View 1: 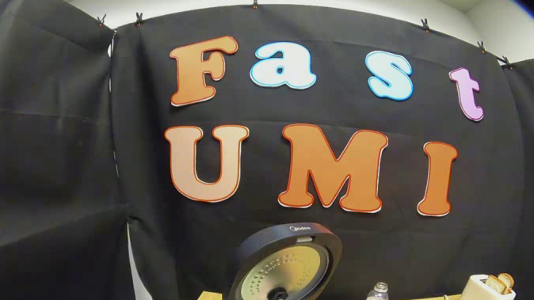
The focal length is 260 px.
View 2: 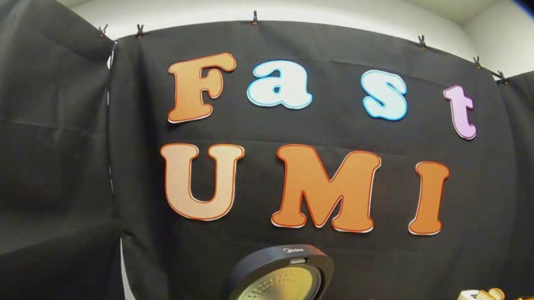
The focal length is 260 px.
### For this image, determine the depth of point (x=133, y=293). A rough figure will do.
833 millimeters

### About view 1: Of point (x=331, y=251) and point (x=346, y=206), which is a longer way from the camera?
point (x=346, y=206)

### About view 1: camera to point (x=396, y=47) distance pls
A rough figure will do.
869 millimeters

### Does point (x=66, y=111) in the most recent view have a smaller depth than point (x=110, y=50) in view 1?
yes

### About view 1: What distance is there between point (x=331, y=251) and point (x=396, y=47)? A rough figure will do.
942 millimeters

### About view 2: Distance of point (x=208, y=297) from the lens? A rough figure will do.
830 millimeters

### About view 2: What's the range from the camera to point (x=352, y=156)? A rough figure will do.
855 millimeters

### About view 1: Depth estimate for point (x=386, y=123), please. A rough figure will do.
840 millimeters

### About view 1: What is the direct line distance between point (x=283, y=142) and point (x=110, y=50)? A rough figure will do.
921 millimeters

